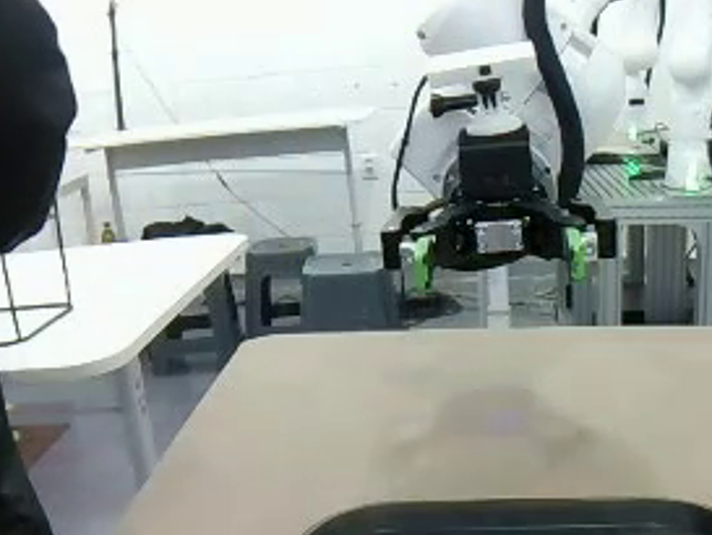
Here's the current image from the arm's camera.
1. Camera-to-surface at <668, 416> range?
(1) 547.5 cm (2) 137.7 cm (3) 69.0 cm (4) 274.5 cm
(3) 69.0 cm
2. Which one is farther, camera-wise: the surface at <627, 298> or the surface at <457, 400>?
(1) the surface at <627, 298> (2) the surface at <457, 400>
(1) the surface at <627, 298>
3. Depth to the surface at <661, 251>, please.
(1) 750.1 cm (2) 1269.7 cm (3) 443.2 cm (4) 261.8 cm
(4) 261.8 cm
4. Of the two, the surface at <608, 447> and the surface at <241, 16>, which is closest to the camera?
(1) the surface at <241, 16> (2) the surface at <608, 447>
(2) the surface at <608, 447>
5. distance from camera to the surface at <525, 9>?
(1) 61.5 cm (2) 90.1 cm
(1) 61.5 cm
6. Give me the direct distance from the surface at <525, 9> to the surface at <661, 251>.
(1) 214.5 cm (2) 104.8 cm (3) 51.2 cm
(1) 214.5 cm
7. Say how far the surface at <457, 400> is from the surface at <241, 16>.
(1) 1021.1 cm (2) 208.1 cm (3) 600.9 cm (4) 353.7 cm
(4) 353.7 cm
